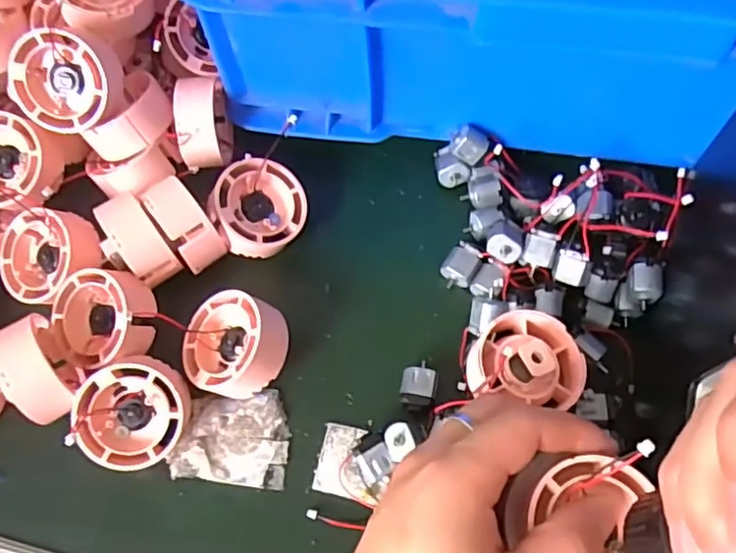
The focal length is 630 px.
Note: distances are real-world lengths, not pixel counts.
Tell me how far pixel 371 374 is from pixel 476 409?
0.10 m

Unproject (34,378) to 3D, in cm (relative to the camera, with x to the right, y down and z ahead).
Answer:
(-16.9, 5.2, 31.7)

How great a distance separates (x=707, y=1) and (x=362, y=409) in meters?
0.26

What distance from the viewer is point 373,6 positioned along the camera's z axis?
29.9 cm

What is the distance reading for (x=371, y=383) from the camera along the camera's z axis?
356 millimetres

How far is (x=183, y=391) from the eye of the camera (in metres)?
0.34

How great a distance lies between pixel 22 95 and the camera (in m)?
0.35

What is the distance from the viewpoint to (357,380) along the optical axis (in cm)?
35.6

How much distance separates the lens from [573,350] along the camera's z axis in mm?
326

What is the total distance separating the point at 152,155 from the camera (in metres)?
0.37

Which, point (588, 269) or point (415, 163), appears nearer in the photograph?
point (588, 269)

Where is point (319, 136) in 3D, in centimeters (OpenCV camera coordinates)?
(-3.0, -8.6, 38.4)

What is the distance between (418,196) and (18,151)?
243mm

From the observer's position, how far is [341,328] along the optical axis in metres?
0.37

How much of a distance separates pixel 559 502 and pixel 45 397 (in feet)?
0.83

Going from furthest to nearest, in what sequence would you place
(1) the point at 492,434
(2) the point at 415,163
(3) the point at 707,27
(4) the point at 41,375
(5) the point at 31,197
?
1. (2) the point at 415,163
2. (5) the point at 31,197
3. (4) the point at 41,375
4. (3) the point at 707,27
5. (1) the point at 492,434

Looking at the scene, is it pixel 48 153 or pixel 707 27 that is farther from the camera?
pixel 48 153

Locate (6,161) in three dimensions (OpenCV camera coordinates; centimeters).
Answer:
(-21.5, -6.8, 37.2)

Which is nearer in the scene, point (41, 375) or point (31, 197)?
point (41, 375)

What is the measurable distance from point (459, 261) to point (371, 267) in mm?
55

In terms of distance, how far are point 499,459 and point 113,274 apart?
0.23m

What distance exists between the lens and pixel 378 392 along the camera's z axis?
353 millimetres

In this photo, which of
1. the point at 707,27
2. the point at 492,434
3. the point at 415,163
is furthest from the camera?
the point at 415,163
